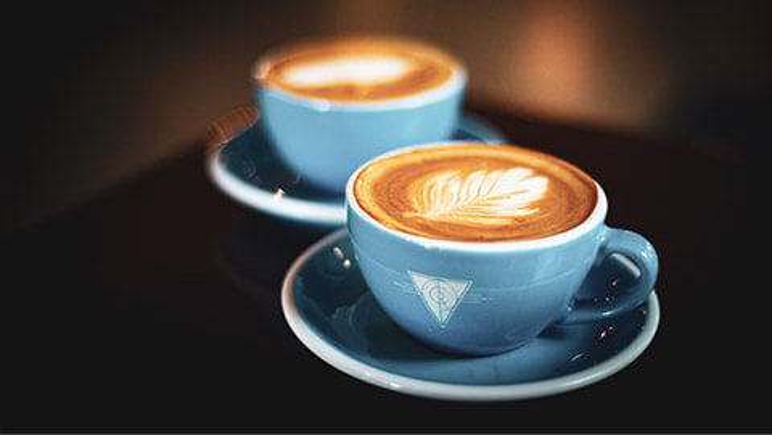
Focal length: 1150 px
What's the range from the camera to pixel (531, 163)? (in cm) Round it. Tell me briefly.
Its depth is about 49cm.

Depth reading at the blue coffee cup at (494, 279)? (in cm) Round it. Tell me briefly.
It's about 42cm away.

The ceramic saucer at (439, 374) — depth? (in cm) Round it. Tell me briefly.
The depth is 45cm.

